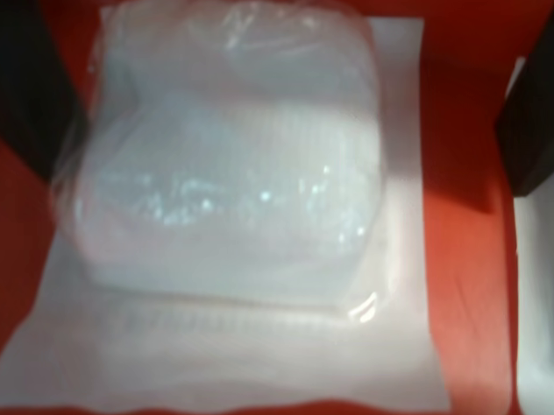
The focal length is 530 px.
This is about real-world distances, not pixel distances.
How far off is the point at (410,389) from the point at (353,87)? Around 5.1 cm
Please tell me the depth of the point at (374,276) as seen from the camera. Around 9.8 cm
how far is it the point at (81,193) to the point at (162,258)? Around 1.5 cm
